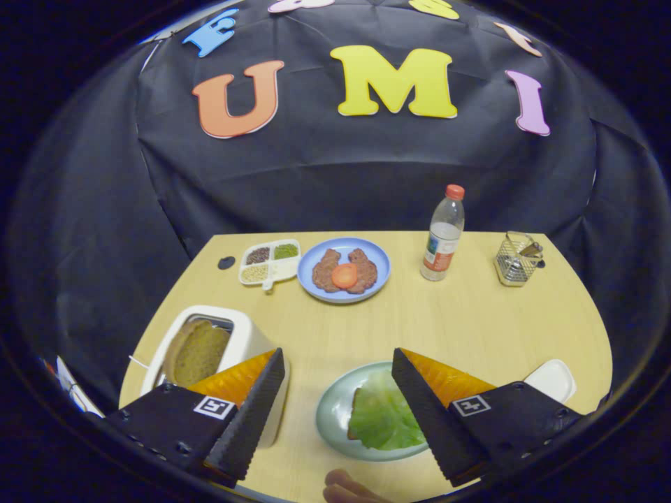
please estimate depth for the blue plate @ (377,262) The blue plate @ (377,262) sits 50.9 centimeters from the camera.
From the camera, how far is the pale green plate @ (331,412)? The range from the camera to the pale green plate @ (331,412) is 23.8 centimeters.
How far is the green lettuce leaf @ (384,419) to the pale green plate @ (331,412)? A straight line from the green lettuce leaf @ (384,419) to the pale green plate @ (331,412) would be 7.6 centimeters long.
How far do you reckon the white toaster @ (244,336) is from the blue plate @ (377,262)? Between the white toaster @ (244,336) and the blue plate @ (377,262), the distance is 36.5 centimeters.
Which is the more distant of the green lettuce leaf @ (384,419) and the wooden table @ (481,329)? Between the green lettuce leaf @ (384,419) and the wooden table @ (481,329), the more distant from the lens is the wooden table.
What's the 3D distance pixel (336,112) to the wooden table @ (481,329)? Going straight from pixel (336,112) to the wooden table @ (481,329) covers 72.1 centimeters.
